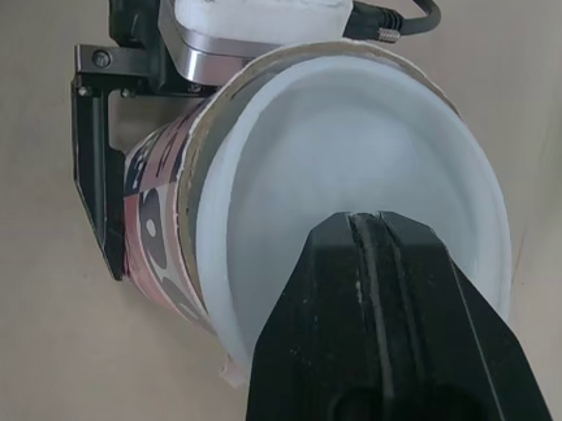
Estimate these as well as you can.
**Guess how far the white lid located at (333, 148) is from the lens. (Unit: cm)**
10.6 centimetres or so.

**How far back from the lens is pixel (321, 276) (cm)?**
The camera is 6.9 centimetres from pixel (321, 276).

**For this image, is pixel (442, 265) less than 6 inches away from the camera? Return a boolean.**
true

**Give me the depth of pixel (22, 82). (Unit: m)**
About 0.208 metres from the camera.

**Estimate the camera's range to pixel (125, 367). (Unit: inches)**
Estimated at 8.9 inches.

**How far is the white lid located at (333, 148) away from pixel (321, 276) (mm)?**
approx 43 millimetres

